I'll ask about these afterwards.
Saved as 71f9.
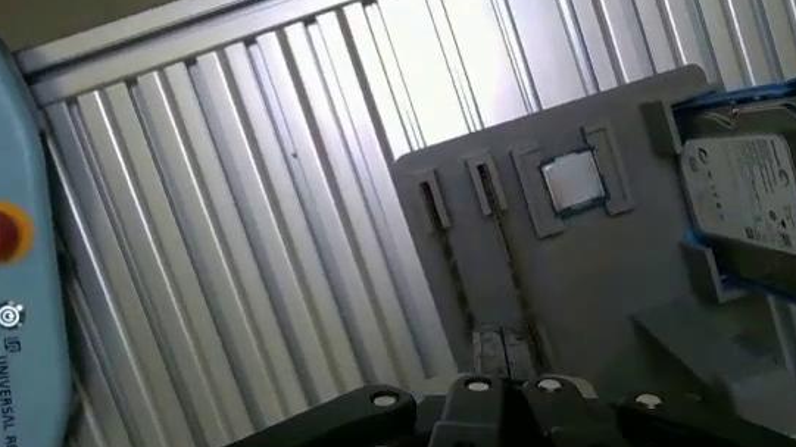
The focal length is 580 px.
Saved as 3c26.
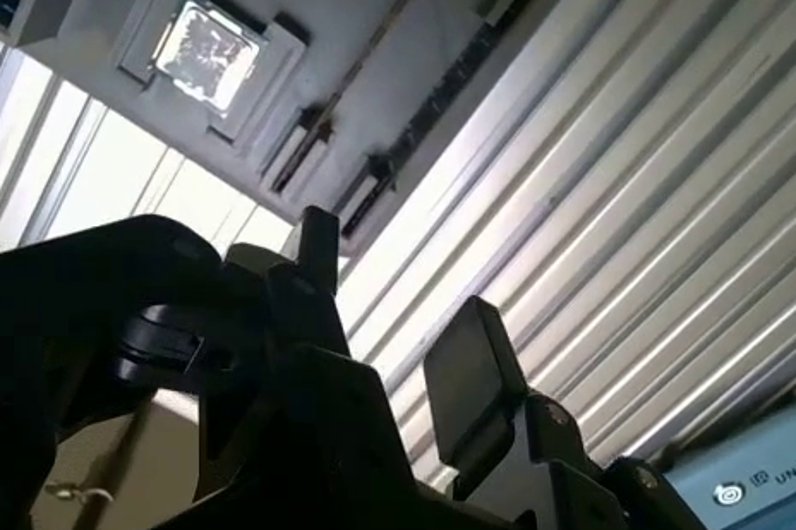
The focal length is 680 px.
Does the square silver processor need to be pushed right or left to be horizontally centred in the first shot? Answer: left
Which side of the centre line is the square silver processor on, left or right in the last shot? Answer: left
